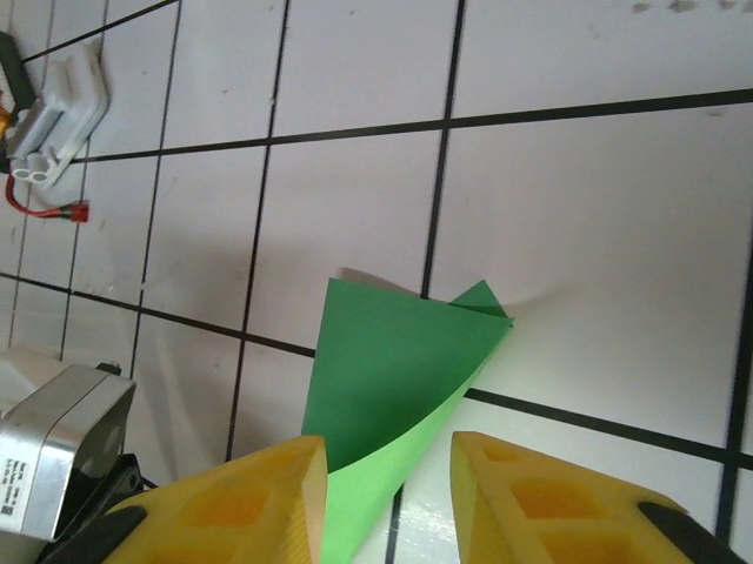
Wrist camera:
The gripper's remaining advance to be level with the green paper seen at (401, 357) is 8.4 cm.
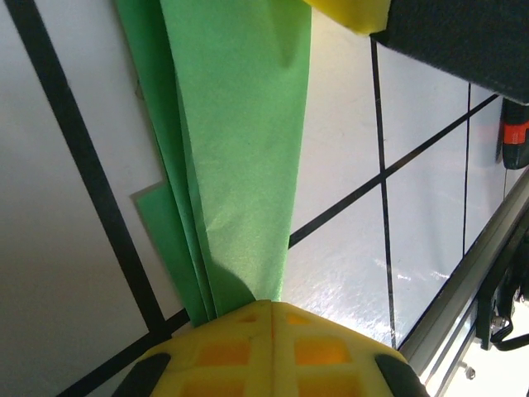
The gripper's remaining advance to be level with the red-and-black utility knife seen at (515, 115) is 16.4 cm.
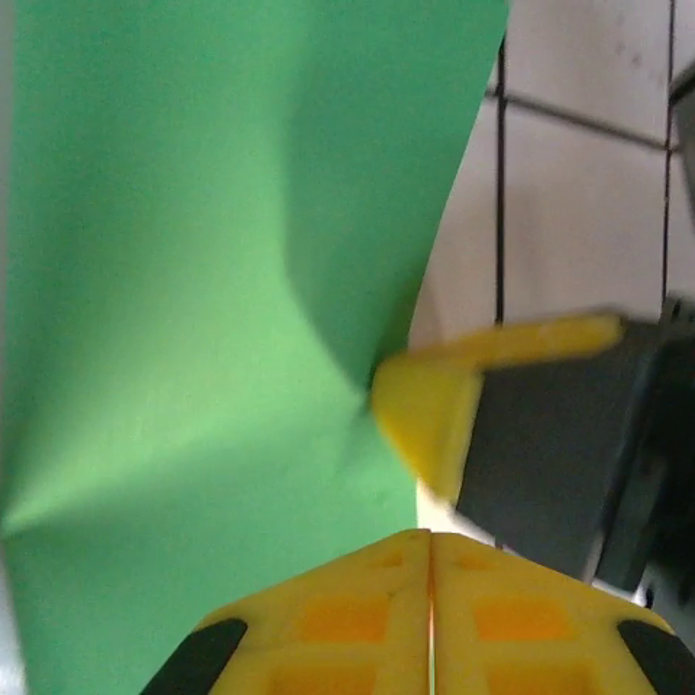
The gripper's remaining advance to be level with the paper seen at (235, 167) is 6.4 cm.
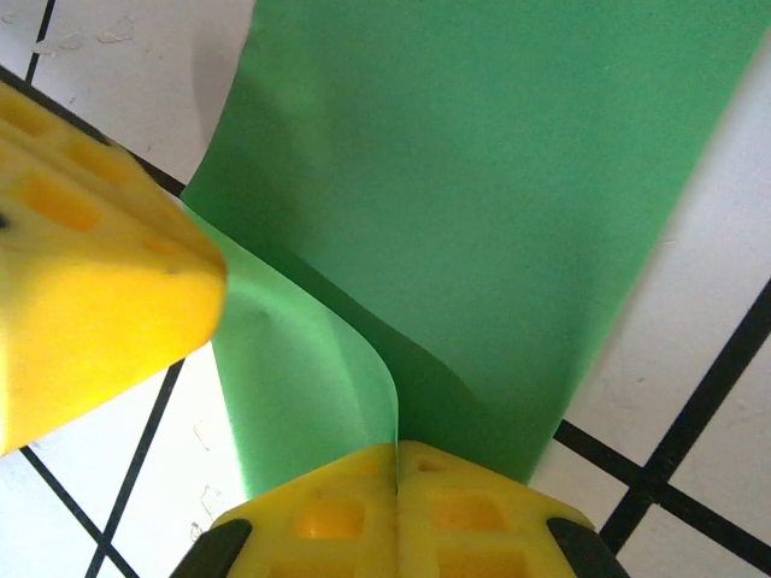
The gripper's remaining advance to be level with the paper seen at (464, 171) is 2.3 cm.
